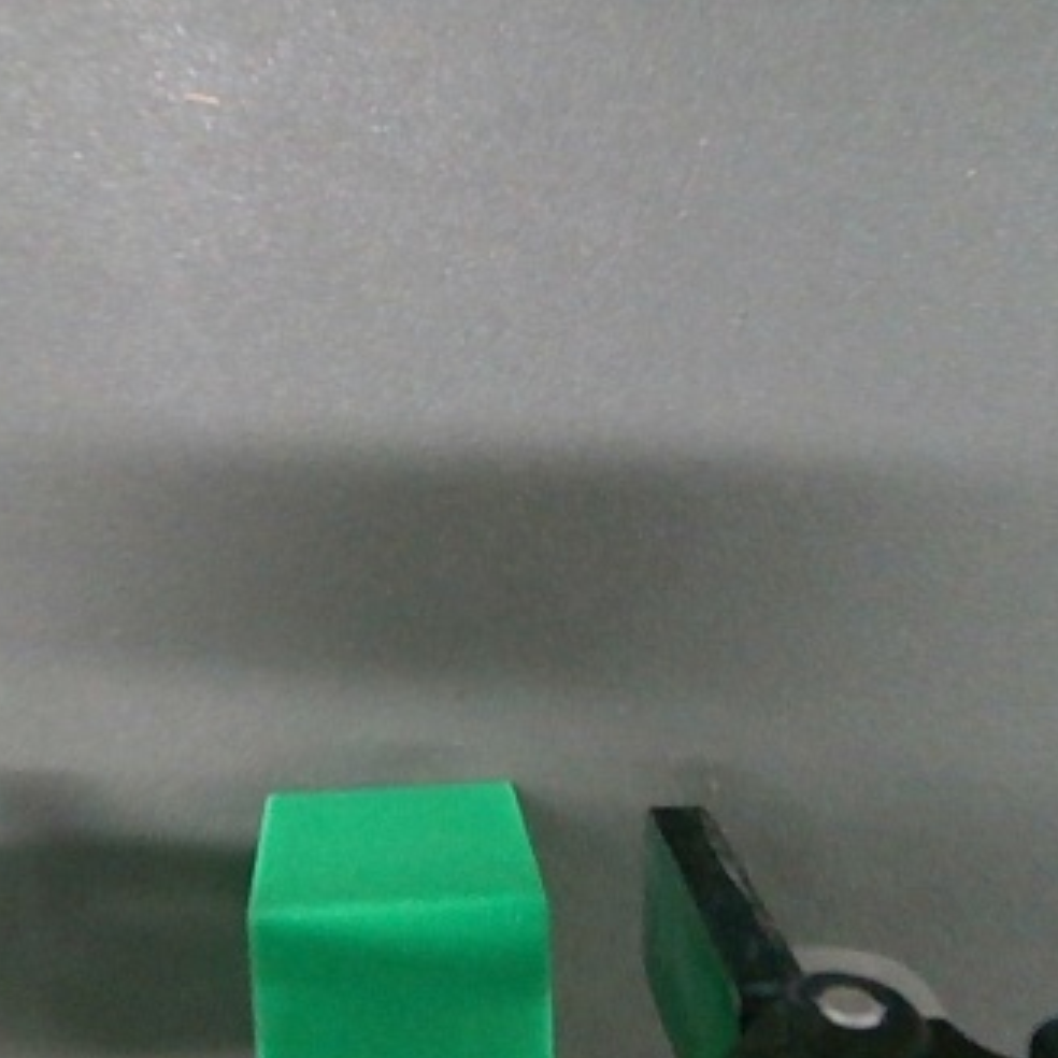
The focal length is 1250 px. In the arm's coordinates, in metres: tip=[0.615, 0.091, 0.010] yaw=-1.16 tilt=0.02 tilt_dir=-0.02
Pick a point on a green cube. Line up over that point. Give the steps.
Green cube: pixel (401, 985)
Spot straight below the gripper: (292, 896)
Error right in the image ≈ 0.014 m
Error up in the image ≈ -0.001 m
Image right, in the arm's axes = (cos(yaw), sin(yaw)) = (cos(-1.16), sin(-1.16)) = (0.399, -0.917)
Image up, in the arm's axes = (-sin(yaw), cos(yaw)) = (0.917, 0.399)
Move = error right × image right + error up × image up = 0.014 × (0.399, -0.917) + (-0.001) × (0.917, 0.399) = (0.005, -0.013) m
New position = tip + move = (0.615, 0.091) + (0.005, -0.013) = (0.620, 0.078) m
Distance to move = √(0.005² + (-0.013)²) = 0.014 m
Already lined up (within 0.02 m)? 0.014 < 0.02, so yes
